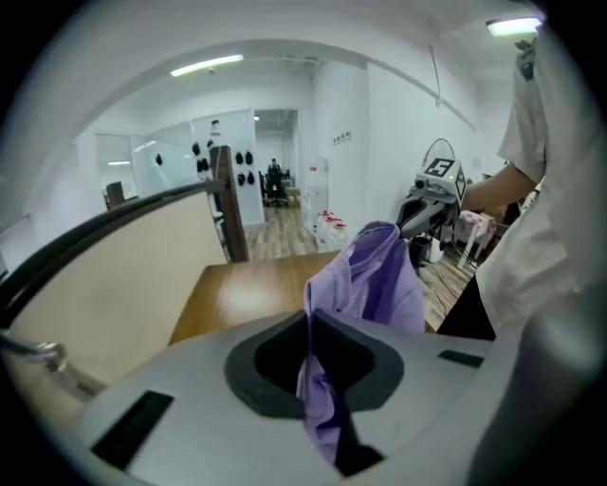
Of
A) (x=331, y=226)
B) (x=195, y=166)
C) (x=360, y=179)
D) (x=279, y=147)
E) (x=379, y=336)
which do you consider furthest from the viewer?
(x=279, y=147)

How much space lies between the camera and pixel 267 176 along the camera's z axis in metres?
4.074

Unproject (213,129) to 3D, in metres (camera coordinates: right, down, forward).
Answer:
(-0.642, -0.769, 0.734)

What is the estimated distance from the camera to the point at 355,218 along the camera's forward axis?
1604 millimetres

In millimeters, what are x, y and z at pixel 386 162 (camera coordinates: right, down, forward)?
(655, -645, 1008)

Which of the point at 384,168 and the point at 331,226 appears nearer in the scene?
the point at 384,168

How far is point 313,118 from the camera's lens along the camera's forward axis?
2412 millimetres

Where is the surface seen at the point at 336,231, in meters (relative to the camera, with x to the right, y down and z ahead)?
(0.310, -0.104, 1.498)

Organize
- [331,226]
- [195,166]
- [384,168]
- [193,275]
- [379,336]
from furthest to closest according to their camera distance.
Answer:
1. [195,166]
2. [331,226]
3. [384,168]
4. [193,275]
5. [379,336]

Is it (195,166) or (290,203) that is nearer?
(195,166)

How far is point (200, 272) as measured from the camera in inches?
16.93

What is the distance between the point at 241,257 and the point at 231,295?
1031 mm

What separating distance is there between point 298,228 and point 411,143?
90.28 inches

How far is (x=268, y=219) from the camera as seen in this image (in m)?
3.341

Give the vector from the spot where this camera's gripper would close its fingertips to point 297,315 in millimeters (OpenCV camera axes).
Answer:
(-15, 0, -14)

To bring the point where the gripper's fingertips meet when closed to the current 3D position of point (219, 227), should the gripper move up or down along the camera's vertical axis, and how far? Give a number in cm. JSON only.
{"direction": "up", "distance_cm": 15.1}

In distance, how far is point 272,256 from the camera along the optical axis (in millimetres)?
1903

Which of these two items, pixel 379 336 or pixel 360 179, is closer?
pixel 379 336

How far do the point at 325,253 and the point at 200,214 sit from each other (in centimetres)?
52.1

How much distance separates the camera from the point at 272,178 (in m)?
4.142

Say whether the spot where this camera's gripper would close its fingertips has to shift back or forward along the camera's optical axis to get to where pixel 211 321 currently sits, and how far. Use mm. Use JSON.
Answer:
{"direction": "forward", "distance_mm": 174}

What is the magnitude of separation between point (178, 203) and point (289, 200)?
416.4cm

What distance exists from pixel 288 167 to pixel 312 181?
7.888ft

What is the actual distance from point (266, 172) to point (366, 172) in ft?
11.938

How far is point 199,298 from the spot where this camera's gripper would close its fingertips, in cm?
40.8

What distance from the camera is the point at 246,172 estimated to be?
8.657 ft

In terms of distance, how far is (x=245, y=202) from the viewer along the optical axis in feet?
9.504
